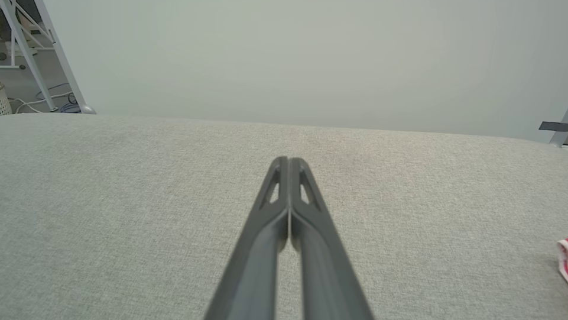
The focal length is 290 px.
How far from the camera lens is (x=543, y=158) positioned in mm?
394

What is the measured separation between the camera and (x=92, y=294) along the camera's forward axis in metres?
0.234

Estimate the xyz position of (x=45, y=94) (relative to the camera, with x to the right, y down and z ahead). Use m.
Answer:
(-1.156, -0.314, 1.337)

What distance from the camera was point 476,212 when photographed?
11.89 inches

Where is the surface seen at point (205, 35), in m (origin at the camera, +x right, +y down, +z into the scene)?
(-0.173, -0.274, 0.615)

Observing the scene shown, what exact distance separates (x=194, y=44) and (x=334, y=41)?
12.26 inches

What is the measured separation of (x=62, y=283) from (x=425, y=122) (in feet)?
2.213

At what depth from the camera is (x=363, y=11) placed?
53.0 cm

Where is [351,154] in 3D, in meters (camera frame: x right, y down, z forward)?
(0.090, -0.007, 0.386)

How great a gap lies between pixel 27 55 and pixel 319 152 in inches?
59.83

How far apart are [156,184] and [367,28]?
0.472 m

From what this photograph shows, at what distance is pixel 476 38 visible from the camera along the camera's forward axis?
20.66 inches

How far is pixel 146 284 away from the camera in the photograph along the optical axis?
240 millimetres

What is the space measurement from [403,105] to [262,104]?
0.324 metres

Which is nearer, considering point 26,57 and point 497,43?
point 497,43

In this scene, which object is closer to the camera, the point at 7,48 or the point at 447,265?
the point at 447,265

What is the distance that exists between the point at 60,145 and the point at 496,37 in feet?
2.488

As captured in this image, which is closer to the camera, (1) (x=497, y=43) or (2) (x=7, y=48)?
(1) (x=497, y=43)

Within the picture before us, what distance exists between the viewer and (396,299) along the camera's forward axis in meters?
0.231

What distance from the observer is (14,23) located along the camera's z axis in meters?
1.152

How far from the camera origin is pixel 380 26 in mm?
542

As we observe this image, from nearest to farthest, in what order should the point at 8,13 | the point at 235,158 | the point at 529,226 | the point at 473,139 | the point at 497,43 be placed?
the point at 529,226 → the point at 235,158 → the point at 473,139 → the point at 497,43 → the point at 8,13

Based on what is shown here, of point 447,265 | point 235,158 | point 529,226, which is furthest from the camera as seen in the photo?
point 235,158
